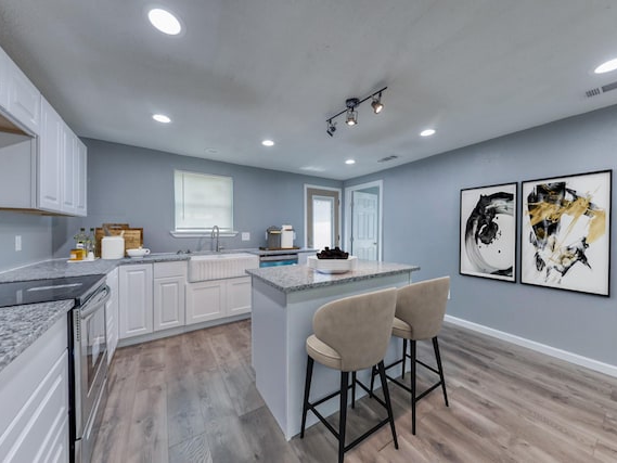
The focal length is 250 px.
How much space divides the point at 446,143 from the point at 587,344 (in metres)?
2.53

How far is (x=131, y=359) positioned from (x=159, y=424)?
1.13 m

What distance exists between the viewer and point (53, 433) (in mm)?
1005

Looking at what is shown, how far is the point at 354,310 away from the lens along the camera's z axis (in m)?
1.27

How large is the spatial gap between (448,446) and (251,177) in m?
4.02

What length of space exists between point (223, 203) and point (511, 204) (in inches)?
154

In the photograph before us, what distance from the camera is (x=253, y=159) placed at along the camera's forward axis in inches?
153

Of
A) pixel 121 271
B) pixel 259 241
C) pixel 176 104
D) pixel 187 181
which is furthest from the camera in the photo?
pixel 259 241

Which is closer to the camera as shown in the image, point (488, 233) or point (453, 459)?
point (453, 459)

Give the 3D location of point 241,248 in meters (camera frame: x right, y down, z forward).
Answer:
(-1.14, 0.29, 4.14)

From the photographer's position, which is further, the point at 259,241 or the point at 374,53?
the point at 259,241

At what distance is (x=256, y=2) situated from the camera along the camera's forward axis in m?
1.22

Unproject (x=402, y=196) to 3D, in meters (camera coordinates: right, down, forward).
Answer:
(1.58, -0.59, 4.13)

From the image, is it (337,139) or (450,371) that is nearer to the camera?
(450,371)

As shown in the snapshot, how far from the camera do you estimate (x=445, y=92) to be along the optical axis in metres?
2.00

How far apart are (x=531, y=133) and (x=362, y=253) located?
3.22 meters

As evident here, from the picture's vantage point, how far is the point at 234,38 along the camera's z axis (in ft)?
4.76

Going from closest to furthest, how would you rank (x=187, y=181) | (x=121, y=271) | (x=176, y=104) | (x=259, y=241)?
(x=176, y=104) < (x=121, y=271) < (x=187, y=181) < (x=259, y=241)

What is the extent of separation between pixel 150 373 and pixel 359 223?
418 centimetres

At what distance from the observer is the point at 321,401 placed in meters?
1.59

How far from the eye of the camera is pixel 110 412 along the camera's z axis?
5.69ft

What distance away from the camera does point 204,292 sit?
314 centimetres

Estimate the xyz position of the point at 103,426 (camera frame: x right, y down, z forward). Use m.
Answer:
(-1.35, 1.29, 1.61)
